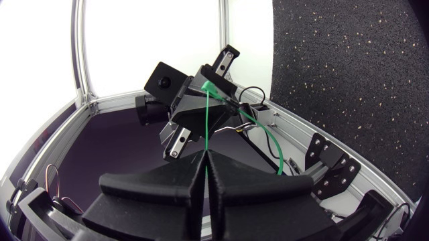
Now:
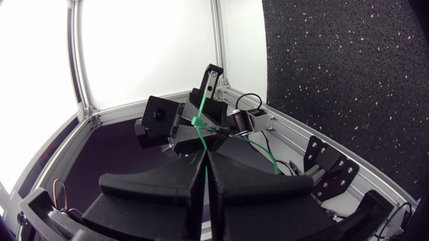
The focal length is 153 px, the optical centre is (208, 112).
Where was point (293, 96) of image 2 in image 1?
[298, 92]
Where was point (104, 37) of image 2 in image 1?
[108, 23]
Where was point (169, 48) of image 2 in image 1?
[173, 38]
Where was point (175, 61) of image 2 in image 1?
[178, 51]
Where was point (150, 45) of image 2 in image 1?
[154, 34]
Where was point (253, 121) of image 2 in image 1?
[256, 115]
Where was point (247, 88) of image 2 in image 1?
[251, 83]
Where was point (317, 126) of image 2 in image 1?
[320, 123]
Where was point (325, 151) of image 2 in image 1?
[328, 149]
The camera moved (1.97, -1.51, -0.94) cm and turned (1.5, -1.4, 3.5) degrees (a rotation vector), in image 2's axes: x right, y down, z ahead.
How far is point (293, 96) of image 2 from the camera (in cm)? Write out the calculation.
In image 1: (298, 92)
Lens distortion: too large to triangulate
Depth ≈ 37.9 cm
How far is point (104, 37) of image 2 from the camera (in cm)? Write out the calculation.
In image 1: (108, 23)
Lens distortion: too large to triangulate
Depth ≈ 55.5 cm
